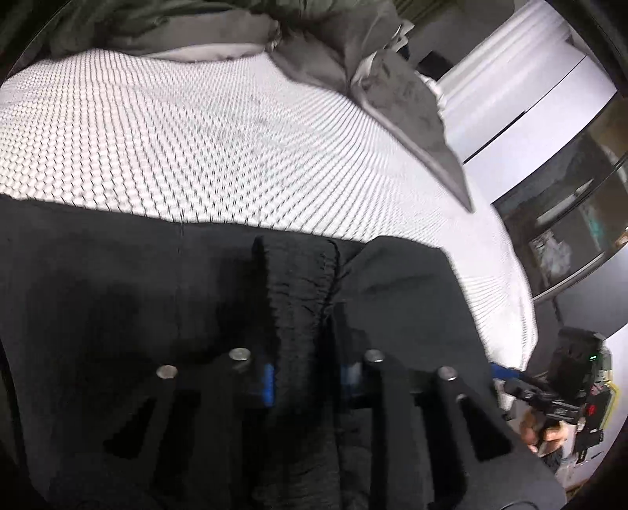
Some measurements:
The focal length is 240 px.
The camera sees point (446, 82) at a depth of 169.9 centimetres.
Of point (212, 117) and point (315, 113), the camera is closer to point (212, 117).
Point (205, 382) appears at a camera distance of 6.7 centimetres.
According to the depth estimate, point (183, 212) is 15.7 centimetres from the camera.
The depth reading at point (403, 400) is 5.9 centimetres.
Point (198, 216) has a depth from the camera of 16.2 centimetres.
